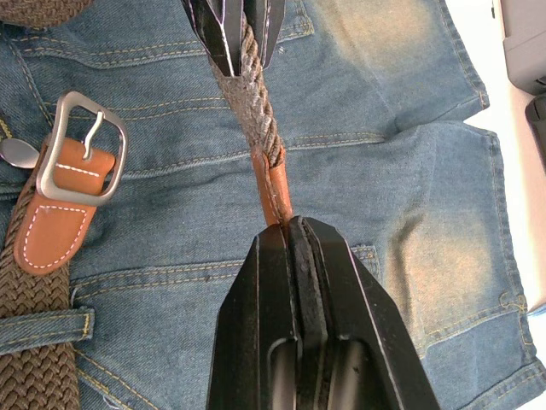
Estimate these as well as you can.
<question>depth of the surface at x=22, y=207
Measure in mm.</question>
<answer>Roughly 149mm.</answer>
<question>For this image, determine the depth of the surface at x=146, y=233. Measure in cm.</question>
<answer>Roughly 18.8cm.</answer>
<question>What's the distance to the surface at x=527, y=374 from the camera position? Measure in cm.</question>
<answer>Roughly 34.2cm.</answer>
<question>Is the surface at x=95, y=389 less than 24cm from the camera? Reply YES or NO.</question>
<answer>YES.</answer>
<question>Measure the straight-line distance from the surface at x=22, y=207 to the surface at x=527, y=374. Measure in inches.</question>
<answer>Roughly 18.1in.</answer>
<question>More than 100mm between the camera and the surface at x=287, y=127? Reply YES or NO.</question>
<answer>YES.</answer>
